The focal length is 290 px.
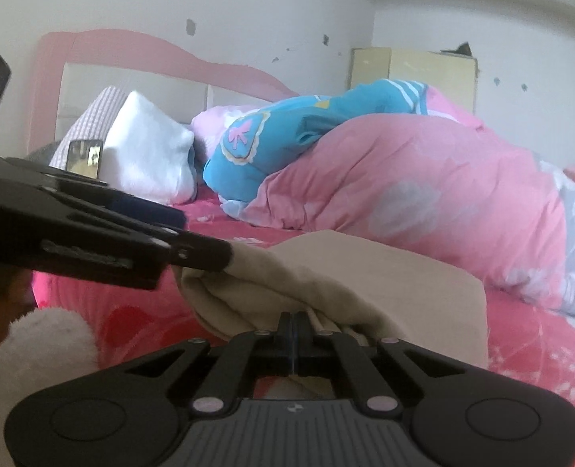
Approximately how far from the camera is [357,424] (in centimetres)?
4.8

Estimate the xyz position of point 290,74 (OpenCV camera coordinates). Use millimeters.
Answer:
(17, -1097, 1859)

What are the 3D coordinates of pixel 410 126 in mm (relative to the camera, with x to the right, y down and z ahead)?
(194, -172, 428)

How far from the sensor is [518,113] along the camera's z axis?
2109 millimetres

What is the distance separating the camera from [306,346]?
9.6 centimetres

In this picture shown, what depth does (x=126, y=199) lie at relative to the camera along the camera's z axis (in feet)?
0.546

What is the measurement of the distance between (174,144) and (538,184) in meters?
0.780

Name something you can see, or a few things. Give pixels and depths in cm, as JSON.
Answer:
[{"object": "beige garment", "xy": [378, 277], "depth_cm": 24.9}, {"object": "heaped pink quilt", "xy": [438, 185], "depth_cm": 38.7}]

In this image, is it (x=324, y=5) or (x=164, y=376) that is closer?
(x=164, y=376)

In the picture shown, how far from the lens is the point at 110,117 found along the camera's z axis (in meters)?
0.565

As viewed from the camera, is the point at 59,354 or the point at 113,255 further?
the point at 59,354

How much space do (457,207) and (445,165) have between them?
6.5 centimetres

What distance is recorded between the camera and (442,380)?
0.059 meters

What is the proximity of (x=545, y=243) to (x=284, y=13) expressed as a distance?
200.4cm

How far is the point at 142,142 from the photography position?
0.612m

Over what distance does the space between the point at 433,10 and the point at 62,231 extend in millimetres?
3673

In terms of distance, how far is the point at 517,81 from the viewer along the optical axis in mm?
2028

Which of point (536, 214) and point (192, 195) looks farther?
point (192, 195)
